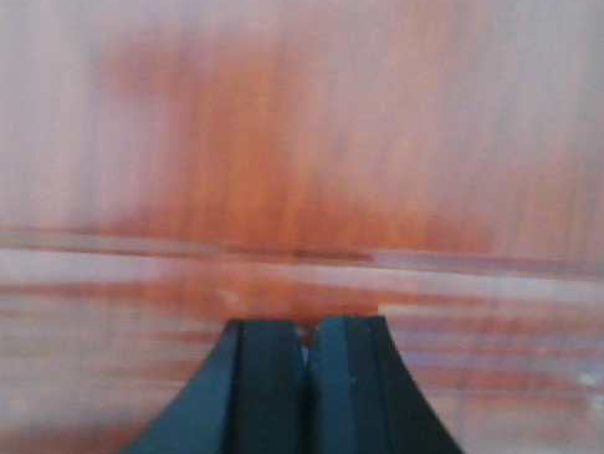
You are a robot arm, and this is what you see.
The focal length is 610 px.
Between pixel (256, 352) and pixel (496, 377), which is nearer the lens? Answer in a sentence.
Checking pixel (496, 377) against pixel (256, 352), the one with less depth is pixel (256, 352).

Please tell me whether pixel (41, 103) or pixel (375, 452) is farther from the camera. Answer in a sentence.
Of pixel (41, 103) and pixel (375, 452), the more distant from the viewpoint is pixel (41, 103).

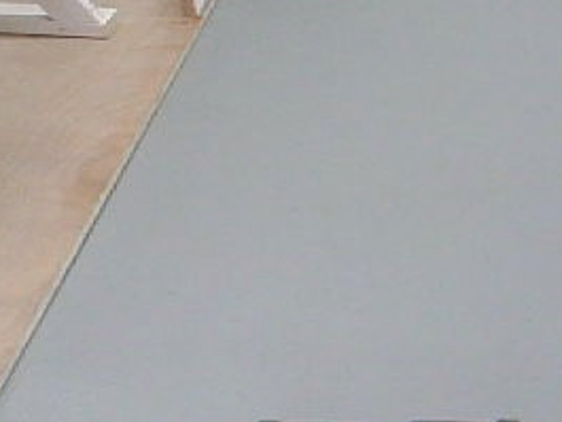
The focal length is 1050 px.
Between pixel (202, 11) and pixel (374, 185), which is nearer the lens? Answer in a sentence.
Checking pixel (374, 185) against pixel (202, 11), the one with less depth is pixel (374, 185).

Please tell me whether pixel (389, 382) or pixel (166, 66) is farther from the camera. Answer in a sentence.
Of pixel (389, 382) and pixel (166, 66), the more distant from the viewpoint is pixel (166, 66).

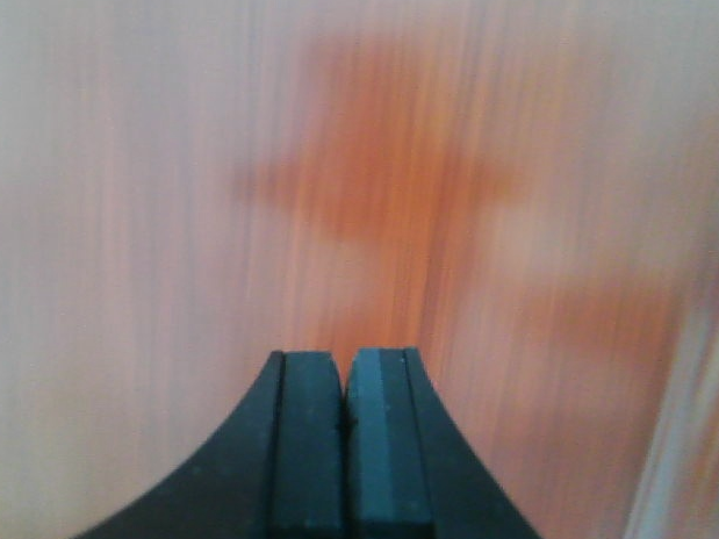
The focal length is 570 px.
Between pixel (64, 450) and pixel (435, 462), which is nearer the lens? Answer in a sentence.
Checking pixel (435, 462) against pixel (64, 450), the one with less depth is pixel (435, 462).

Please tell me whether pixel (575, 529) or pixel (344, 522) is farther from the camera. Answer in a sentence.
Of pixel (575, 529) and pixel (344, 522), the more distant from the viewpoint is pixel (575, 529).

